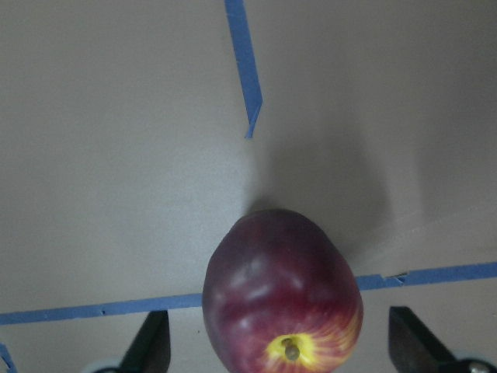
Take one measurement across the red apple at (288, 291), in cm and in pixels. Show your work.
True span: about 7.4 cm
Edges: (203, 291), (358, 291)
Apparent span = 358 - 203 = 155 px
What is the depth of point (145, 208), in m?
0.228
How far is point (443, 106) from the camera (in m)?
0.183
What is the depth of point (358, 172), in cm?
19.9
